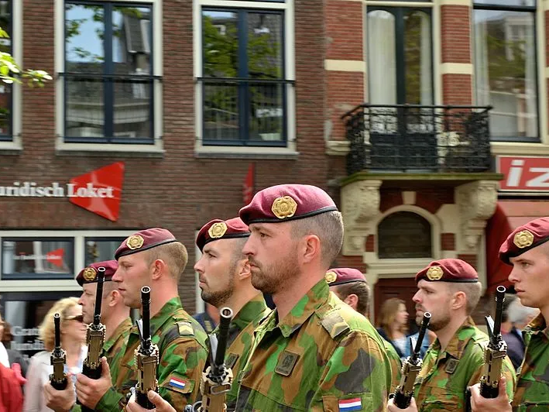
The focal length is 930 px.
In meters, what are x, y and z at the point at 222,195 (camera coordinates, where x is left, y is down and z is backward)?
(0.69, -0.14, -12.40)

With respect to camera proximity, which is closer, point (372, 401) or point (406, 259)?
point (372, 401)

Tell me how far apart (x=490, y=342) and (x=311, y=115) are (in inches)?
358

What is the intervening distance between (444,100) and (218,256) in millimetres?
8913

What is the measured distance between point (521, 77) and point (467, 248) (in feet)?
9.34

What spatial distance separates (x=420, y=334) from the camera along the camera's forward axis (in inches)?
173

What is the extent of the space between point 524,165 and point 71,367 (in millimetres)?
8461

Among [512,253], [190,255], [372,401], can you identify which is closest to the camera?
[372,401]

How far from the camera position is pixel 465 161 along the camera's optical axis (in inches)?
502

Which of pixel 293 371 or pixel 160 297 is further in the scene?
pixel 160 297

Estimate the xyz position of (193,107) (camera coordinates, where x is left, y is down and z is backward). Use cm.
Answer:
(109, -132, -1246)

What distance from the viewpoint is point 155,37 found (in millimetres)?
12478

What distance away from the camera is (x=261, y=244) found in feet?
11.0

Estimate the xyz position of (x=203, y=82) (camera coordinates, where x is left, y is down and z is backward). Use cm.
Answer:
(97, -167, -1261)

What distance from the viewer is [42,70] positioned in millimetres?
12095

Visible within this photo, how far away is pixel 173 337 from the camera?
183 inches

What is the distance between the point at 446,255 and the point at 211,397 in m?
10.4

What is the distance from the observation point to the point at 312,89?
42.0 feet

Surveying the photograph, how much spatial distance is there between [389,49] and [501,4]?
1.84m

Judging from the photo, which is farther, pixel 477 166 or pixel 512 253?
pixel 477 166

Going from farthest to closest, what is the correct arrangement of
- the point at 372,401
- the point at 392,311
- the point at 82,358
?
the point at 392,311
the point at 82,358
the point at 372,401

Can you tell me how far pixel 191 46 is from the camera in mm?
12506

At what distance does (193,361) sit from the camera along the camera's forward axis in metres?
4.49
